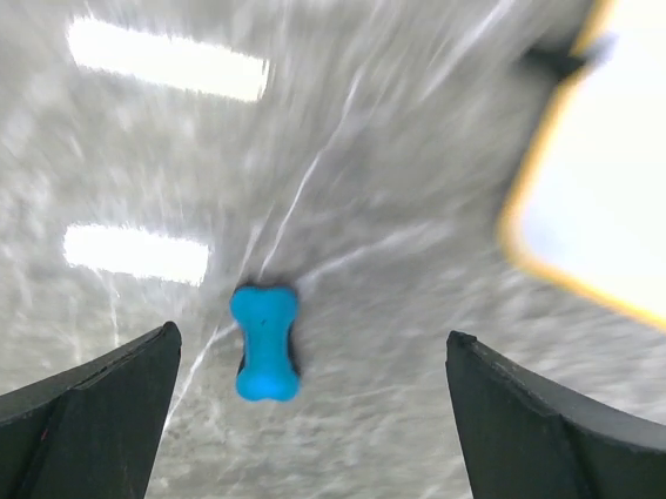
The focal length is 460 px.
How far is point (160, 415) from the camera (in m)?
0.13
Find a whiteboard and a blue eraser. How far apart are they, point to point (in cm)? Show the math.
Whiteboard: pixel (594, 149), depth ≈ 27.1 cm
Blue eraser: pixel (266, 311), depth ≈ 25.7 cm
Offset in the image plane ≈ 21.6 cm
Depth offset = 27.1 − 25.7 = 1.4 cm
Distance = √(offset in the image plane² + depth offset²) = √(21.6² + 1.4²) = 21.6 cm
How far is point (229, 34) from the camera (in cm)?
22.8
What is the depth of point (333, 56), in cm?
23.8
